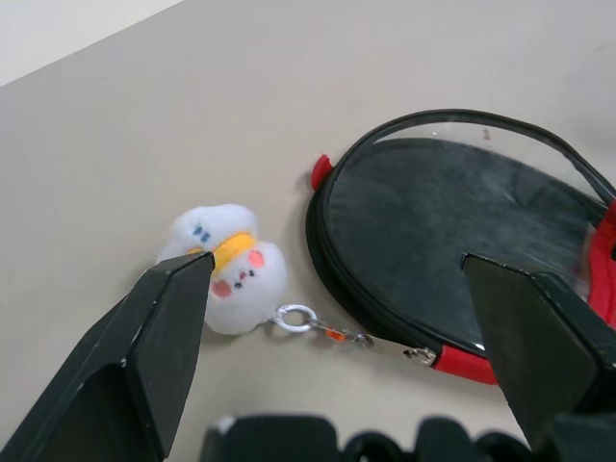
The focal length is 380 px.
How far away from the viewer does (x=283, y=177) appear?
0.265 m

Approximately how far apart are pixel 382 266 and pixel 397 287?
1.5cm

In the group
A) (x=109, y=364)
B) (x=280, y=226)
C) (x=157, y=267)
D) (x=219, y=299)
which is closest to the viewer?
(x=109, y=364)

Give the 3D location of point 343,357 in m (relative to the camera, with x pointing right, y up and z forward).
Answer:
(0.017, -0.063, 0.189)

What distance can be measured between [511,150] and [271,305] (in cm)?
20.2

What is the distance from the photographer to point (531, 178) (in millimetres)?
254

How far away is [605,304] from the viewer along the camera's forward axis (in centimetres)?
19.6

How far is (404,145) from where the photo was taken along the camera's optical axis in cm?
26.0

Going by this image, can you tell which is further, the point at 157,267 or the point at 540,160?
the point at 540,160

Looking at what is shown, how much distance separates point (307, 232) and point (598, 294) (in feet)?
0.532

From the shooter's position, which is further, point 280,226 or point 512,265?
point 280,226

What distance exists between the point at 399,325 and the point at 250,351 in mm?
73

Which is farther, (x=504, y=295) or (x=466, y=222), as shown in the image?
(x=466, y=222)

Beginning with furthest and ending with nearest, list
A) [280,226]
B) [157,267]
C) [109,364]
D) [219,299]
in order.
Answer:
[280,226] → [219,299] → [157,267] → [109,364]

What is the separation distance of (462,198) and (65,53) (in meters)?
0.426

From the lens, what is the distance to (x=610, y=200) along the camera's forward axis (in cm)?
24.0

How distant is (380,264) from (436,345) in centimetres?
5.2

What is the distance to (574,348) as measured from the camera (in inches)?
2.49

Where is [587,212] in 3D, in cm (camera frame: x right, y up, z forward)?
(17.8, 1.3, 23.9)

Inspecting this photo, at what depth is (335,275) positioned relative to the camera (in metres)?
0.202

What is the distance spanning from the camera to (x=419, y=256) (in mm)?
208

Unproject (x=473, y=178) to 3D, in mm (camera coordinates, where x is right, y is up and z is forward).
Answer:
(107, 36, 247)

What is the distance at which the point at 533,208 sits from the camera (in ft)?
0.777
